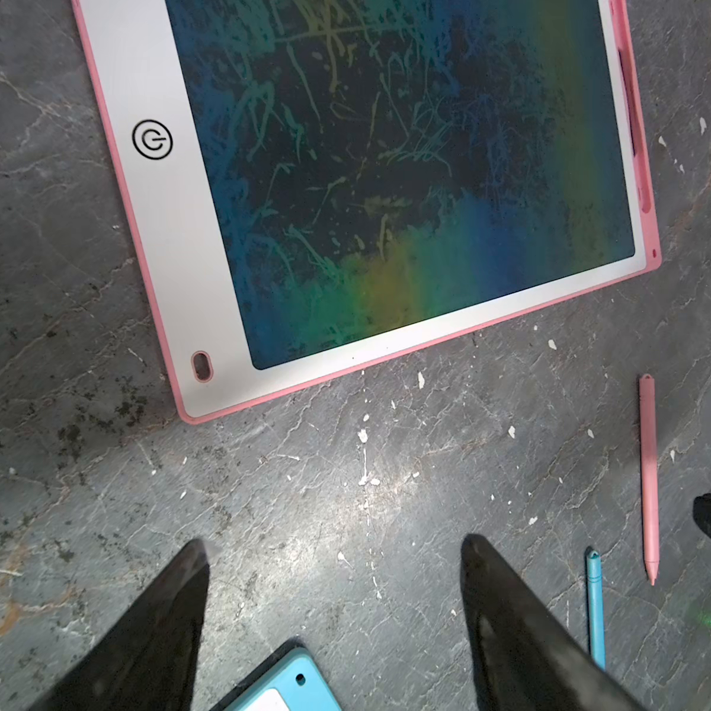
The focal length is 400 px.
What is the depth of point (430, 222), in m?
0.180
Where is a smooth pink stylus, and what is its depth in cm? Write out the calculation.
Location: (650, 509)
Edge pixels: (646, 374), (653, 584)
Size in pixels = √((653 − 646)² + (584 − 374)²) = 210 px
Real size ≈ 12.2 cm
Depth = focal length × real size / size in pixels = 400 × 12.2 / 210 = 23.2 cm
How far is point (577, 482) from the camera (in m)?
0.219
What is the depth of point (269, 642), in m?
0.157
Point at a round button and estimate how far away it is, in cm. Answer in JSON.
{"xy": [153, 139], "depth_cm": 13.7}
